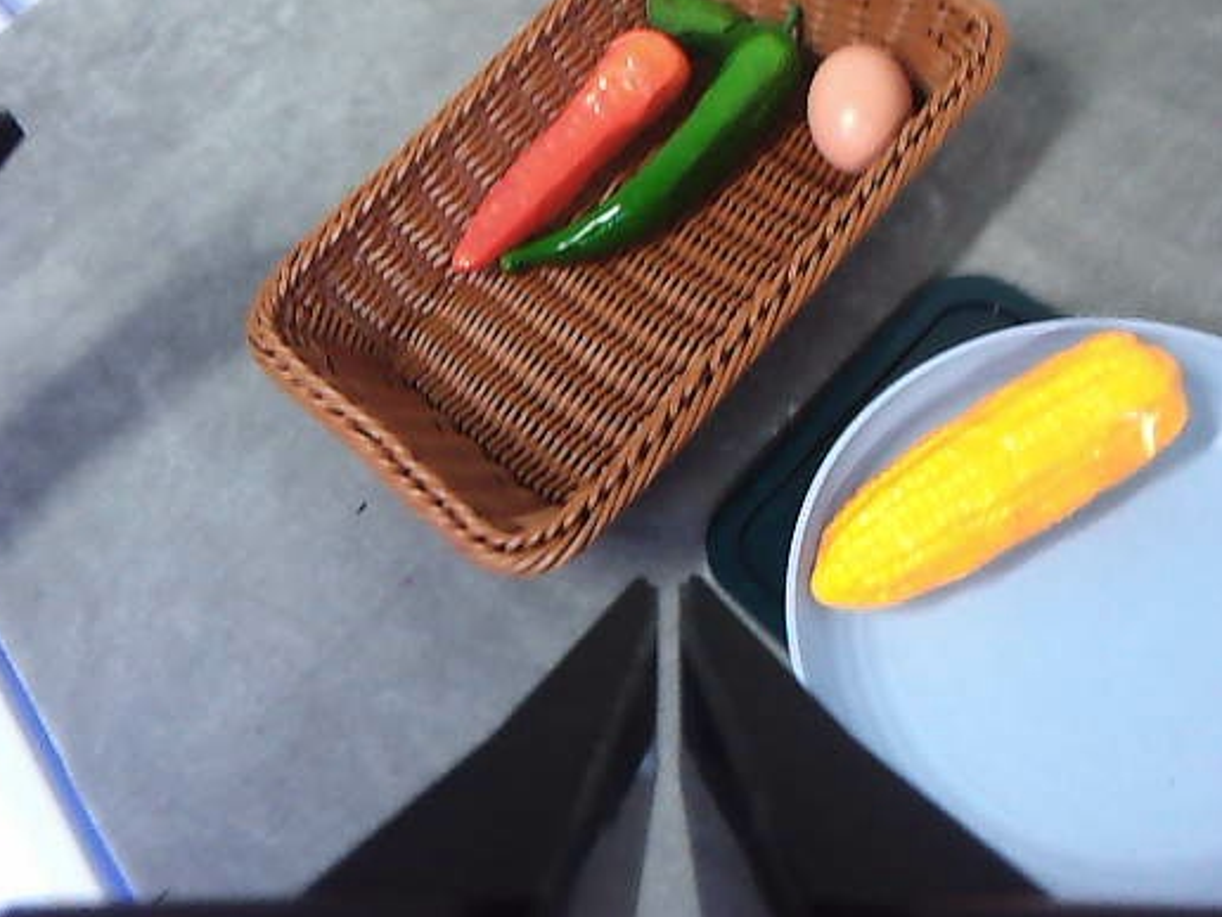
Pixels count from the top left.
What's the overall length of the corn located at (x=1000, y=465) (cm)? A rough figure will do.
14 centimetres
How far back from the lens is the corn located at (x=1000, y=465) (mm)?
335 millimetres
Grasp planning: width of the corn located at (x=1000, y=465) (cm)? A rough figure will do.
4 centimetres
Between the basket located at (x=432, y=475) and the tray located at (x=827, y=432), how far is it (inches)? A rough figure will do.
6 inches
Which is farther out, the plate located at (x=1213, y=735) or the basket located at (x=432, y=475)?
The basket
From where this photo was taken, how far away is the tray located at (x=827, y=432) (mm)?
407 millimetres
